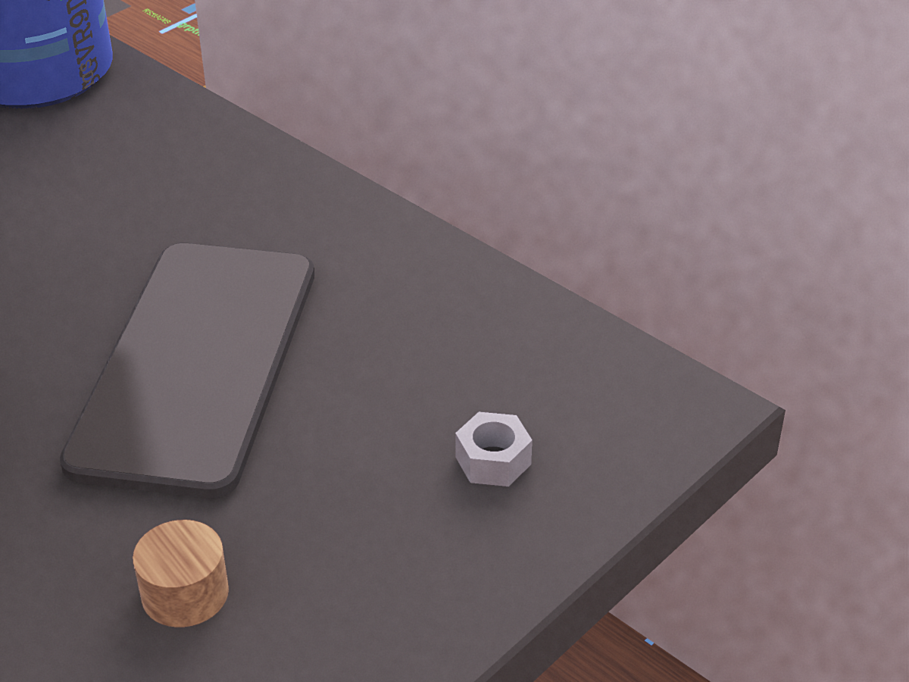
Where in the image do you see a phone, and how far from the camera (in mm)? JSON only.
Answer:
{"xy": [191, 372], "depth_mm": 623}

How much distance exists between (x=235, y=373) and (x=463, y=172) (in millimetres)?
568

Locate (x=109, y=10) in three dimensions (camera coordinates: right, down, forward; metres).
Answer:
(-0.479, -0.458, 2.124)

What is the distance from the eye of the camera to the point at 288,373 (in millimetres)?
635

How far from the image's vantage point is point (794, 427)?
1.050 meters

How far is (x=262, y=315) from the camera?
650 mm

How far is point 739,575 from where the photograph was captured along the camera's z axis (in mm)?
1174

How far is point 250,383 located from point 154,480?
0.202ft

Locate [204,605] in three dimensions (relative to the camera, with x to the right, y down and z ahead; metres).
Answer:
(-0.087, 0.092, 0.533)

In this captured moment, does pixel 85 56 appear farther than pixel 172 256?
Yes

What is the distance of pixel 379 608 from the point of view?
54.2 centimetres

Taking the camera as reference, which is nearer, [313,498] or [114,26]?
[313,498]

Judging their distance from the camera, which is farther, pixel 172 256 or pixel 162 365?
pixel 172 256

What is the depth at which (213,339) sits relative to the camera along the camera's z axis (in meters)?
0.638

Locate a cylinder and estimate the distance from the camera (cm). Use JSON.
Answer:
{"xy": [181, 573], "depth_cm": 52.6}

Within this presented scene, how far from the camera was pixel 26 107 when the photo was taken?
2.580 ft

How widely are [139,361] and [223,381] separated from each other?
38mm

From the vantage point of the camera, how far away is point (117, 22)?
2.100 metres

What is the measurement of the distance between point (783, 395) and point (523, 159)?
252 mm
